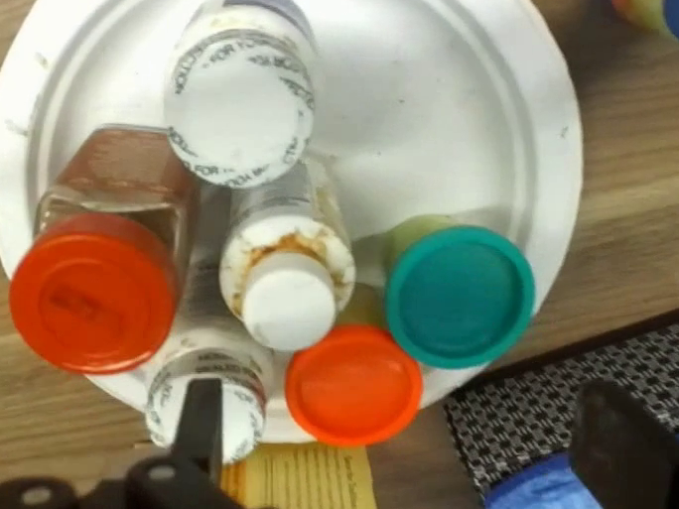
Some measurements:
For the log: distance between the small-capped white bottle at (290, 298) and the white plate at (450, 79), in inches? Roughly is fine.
roughly 5 inches
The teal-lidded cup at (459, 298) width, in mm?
It measures about 50 millimetres.
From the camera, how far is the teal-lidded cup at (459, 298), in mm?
It's roughly 252 millimetres from the lens.
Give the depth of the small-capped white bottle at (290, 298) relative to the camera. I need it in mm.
Roughly 204 millimetres.
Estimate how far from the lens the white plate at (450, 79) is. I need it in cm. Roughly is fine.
The depth is 26 centimetres.
